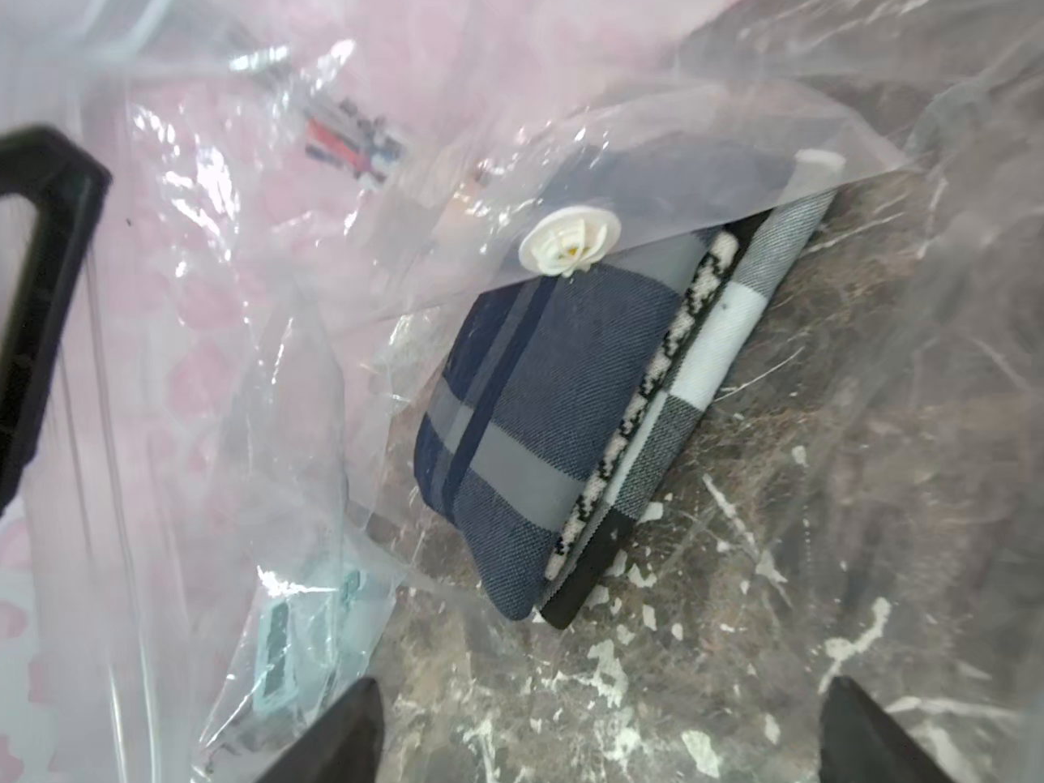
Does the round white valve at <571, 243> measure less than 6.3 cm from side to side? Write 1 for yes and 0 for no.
1
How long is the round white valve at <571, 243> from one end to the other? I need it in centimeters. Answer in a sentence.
The estimated length of the round white valve at <571, 243> is 6.0 cm.
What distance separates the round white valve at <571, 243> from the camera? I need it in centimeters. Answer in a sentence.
Relative to the camera, the round white valve at <571, 243> sits at a depth of 29.0 cm.
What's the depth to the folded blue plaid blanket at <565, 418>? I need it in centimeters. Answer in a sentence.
The folded blue plaid blanket at <565, 418> is at a depth of 31.4 cm.
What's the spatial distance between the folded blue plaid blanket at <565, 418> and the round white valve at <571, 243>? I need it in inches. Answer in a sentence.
distance from the folded blue plaid blanket at <565, 418> to the round white valve at <571, 243> is roughly 3.6 in
